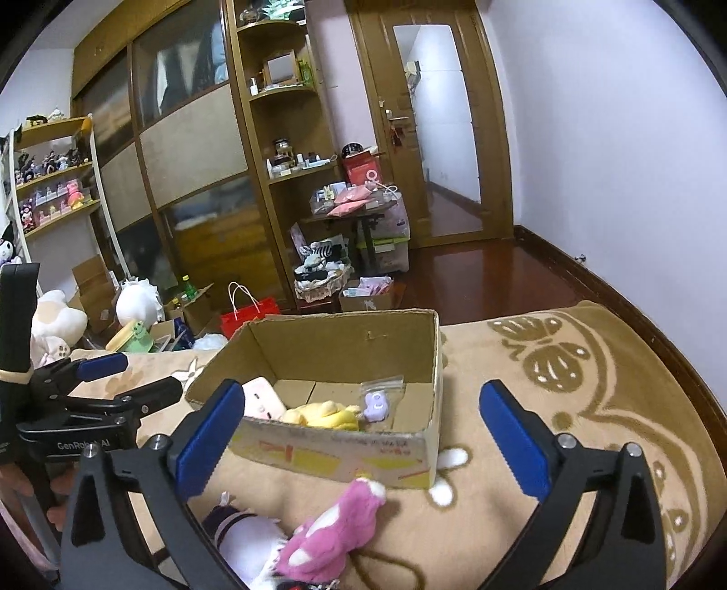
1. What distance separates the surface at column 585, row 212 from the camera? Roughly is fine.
~1027 millimeters.
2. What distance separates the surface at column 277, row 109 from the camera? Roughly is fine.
~1180 millimeters.
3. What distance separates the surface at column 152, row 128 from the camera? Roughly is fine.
~971 millimeters.
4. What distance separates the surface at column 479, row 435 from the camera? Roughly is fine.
~250 millimeters.
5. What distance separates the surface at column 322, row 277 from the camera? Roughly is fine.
~1294 millimeters.
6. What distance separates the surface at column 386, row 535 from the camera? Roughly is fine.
~181 millimeters.
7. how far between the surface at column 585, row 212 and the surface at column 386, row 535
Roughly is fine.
~1536 millimeters.
